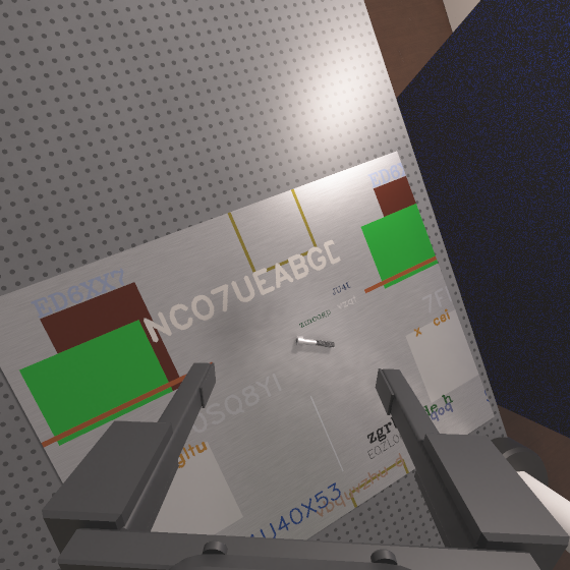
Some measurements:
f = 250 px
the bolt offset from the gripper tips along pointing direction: 0.116 m
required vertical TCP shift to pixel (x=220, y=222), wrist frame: Up 0.060 m
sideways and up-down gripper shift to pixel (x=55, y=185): Left 0.205 m, up 0.092 m
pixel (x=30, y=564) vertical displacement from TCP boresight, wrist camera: Down 0.211 m
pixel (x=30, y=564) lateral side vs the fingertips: Left
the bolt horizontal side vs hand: Right
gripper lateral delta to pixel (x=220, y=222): Left 0.071 m
